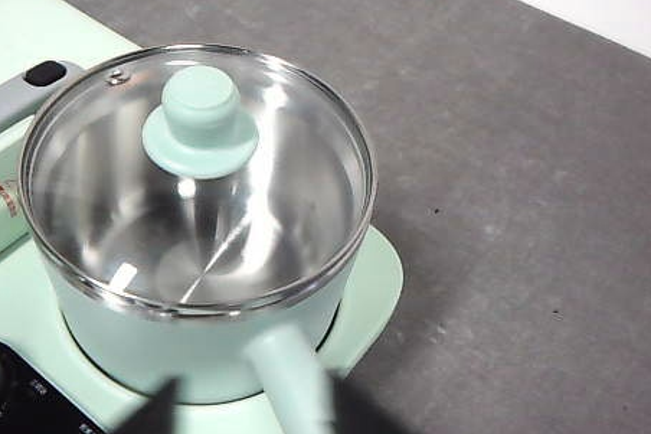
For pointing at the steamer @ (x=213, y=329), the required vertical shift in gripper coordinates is down.
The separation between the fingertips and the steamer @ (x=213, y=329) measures 0.133 m.
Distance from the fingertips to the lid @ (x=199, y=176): 0.153 m.
